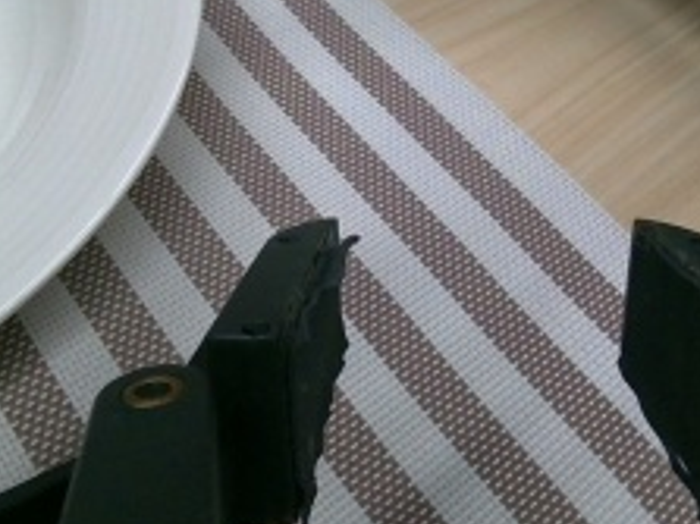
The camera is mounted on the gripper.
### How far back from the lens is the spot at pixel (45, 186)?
Around 13.7 centimetres

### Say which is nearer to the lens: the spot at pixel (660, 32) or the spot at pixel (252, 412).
The spot at pixel (252, 412)

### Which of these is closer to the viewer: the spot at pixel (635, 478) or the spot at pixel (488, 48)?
The spot at pixel (635, 478)

